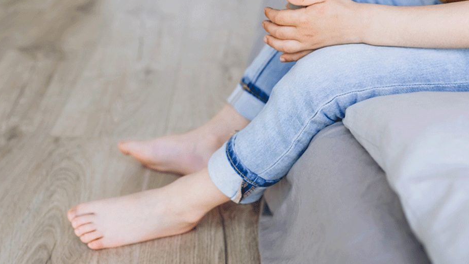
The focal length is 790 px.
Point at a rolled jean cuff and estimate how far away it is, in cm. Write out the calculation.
Pixel: (232, 177)
Edges: (212, 154), (254, 201)
Apparent size = sqrt((254 - 212)^2 + (201 - 154)^2) = 63 px
Physical size ≈ 7.4 cm
Distance = focal length * physical size / apparent size = 790 * 7.4 / 63 = 92.8 cm
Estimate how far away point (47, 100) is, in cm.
137.9
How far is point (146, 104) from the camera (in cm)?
137.6
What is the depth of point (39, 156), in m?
1.194
